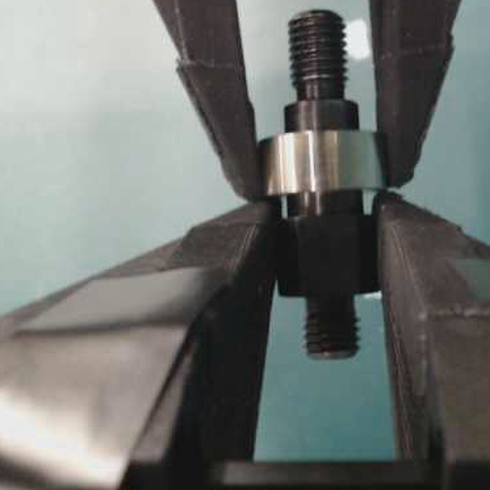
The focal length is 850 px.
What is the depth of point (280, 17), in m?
0.30
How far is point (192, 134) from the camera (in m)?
0.28
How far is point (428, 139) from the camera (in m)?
0.27
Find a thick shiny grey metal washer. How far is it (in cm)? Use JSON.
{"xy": [302, 160], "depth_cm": 15.5}
